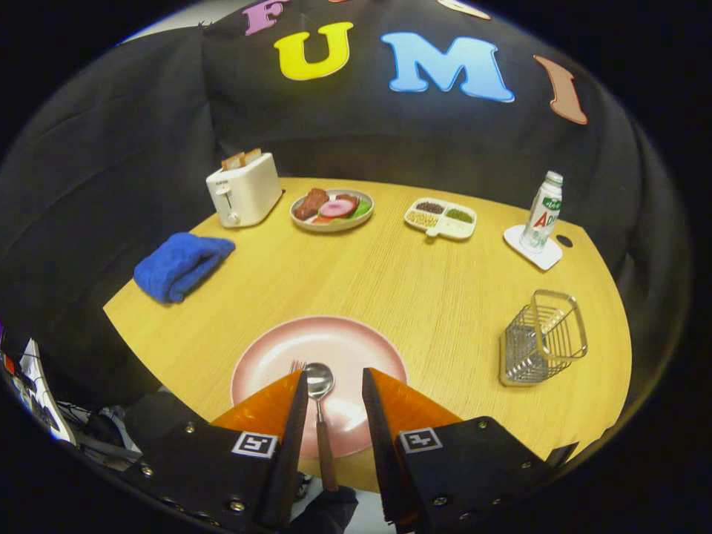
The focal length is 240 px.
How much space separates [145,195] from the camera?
0.623 metres

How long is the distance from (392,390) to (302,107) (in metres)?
0.870

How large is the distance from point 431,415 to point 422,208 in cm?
54.0

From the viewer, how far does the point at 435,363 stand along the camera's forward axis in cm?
24.8

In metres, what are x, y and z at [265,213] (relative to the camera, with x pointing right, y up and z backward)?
(-0.217, 0.151, -0.553)

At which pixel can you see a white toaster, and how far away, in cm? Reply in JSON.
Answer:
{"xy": [242, 191], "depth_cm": 45.6}

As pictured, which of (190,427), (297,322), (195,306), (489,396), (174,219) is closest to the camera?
(190,427)

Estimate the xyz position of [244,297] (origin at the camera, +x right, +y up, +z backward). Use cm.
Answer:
(-17.3, -5.3, -34.7)

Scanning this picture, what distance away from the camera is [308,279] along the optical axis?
1.238 feet

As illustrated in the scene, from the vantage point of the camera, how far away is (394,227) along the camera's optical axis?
509 millimetres

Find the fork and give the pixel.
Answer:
(297, 366)

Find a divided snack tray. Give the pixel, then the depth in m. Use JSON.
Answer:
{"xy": [440, 217], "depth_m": 0.510}

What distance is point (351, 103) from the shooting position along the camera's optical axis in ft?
1.867

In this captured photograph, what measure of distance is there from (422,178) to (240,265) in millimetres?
584

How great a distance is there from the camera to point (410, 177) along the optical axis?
694mm

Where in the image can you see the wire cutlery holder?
(542, 340)

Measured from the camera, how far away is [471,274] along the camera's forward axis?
0.371m

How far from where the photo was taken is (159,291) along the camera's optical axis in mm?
305

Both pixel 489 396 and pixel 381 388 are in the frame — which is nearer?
pixel 381 388

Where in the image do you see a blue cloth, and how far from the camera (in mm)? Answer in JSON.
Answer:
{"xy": [180, 265], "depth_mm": 331}

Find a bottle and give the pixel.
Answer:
[542, 212]

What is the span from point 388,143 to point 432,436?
0.761m

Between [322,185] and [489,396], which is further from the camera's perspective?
[322,185]
